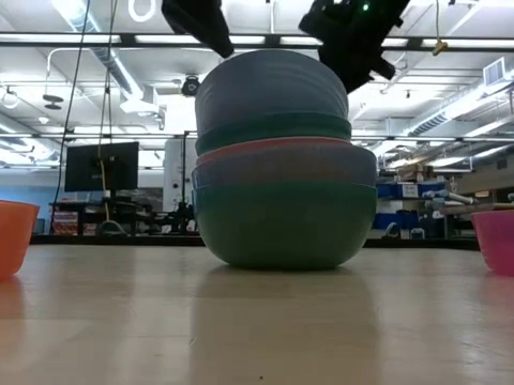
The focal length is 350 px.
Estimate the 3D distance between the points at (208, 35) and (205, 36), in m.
0.003
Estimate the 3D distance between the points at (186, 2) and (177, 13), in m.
0.065
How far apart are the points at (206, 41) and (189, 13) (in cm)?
5.1
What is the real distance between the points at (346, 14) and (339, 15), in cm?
0.8
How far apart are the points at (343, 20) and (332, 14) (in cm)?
2.1
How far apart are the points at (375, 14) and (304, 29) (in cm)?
9.4
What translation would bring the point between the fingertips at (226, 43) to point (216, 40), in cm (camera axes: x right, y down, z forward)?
-0.9, -1.1, 2.0
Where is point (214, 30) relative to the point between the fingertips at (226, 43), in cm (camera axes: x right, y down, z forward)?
-0.9, 0.0, -2.4
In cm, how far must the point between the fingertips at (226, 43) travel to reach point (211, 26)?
2.7
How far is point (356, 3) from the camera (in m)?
0.467
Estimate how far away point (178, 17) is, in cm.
32.7
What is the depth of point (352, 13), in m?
0.463
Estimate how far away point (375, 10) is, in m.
0.440
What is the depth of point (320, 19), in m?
0.418
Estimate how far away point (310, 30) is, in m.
0.429
